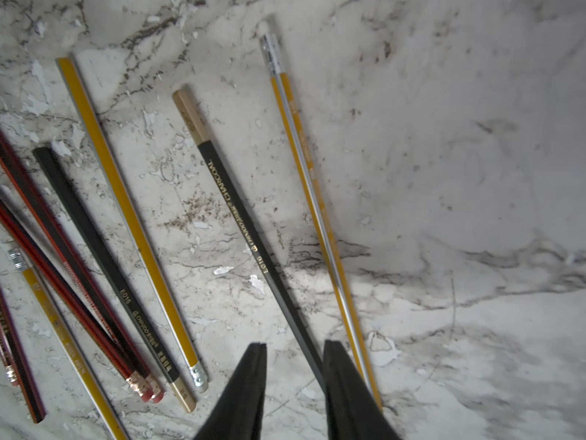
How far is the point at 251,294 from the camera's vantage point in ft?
0.451

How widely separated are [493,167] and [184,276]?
0.158 m

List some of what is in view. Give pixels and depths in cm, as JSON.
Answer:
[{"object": "black charcoal pencil", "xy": [239, 213], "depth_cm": 12.1}, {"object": "gold pencil", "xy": [315, 213], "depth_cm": 11.7}]

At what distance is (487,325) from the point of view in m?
0.116

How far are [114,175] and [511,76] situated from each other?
181mm

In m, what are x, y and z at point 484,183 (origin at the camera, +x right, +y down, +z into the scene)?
(0.078, -0.014, 0.101)

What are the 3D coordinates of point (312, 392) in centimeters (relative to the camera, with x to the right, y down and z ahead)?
(1.1, 9.6, 14.7)

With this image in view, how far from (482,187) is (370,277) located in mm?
58

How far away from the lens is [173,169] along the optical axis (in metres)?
0.127

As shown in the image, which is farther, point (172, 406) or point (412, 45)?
point (172, 406)

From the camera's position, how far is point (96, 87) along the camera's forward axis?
123 millimetres

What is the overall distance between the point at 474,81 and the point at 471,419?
153mm

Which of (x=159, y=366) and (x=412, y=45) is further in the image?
(x=159, y=366)

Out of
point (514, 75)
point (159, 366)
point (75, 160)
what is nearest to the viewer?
point (514, 75)

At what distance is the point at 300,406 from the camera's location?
152mm

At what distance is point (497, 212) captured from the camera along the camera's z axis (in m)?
0.103

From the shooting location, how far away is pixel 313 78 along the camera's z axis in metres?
0.103

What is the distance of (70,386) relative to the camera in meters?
0.195
